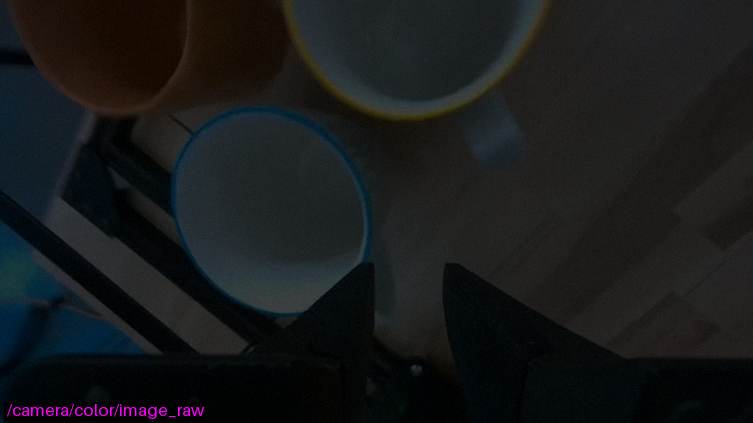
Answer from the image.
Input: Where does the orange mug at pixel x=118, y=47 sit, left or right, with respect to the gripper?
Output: Left.
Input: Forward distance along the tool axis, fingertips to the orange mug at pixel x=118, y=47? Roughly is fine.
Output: Roughly 12 cm.
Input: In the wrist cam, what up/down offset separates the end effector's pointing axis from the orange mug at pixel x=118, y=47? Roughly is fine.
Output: Up: 7 cm.
